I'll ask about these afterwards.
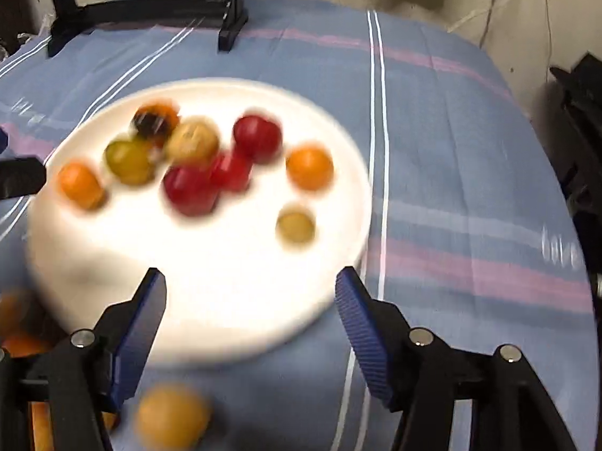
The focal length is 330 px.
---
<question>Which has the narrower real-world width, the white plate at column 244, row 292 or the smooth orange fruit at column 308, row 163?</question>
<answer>The smooth orange fruit.</answer>
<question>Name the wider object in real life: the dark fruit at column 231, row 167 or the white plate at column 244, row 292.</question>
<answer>The white plate.</answer>
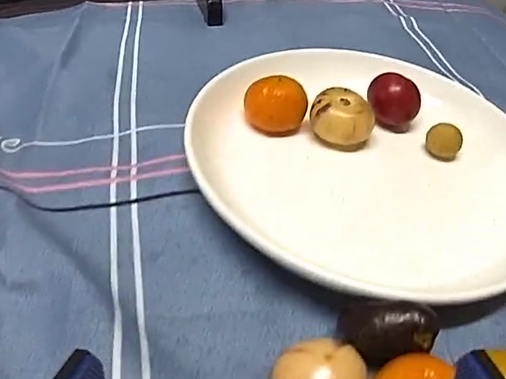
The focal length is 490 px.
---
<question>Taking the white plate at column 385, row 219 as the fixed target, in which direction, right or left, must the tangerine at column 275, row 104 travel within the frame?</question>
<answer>Right.</answer>
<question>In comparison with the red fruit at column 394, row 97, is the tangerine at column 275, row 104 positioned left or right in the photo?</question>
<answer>Left.</answer>
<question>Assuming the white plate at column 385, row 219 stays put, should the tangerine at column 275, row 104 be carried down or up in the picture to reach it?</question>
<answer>Down.</answer>
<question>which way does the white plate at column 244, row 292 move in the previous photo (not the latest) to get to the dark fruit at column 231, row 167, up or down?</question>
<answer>Up.</answer>
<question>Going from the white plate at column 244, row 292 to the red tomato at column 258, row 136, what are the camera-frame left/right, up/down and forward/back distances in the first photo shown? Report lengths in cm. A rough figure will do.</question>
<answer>Right by 1 cm, then up by 11 cm, then forward by 5 cm.</answer>
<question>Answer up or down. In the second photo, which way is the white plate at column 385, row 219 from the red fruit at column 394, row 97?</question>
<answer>Down.</answer>
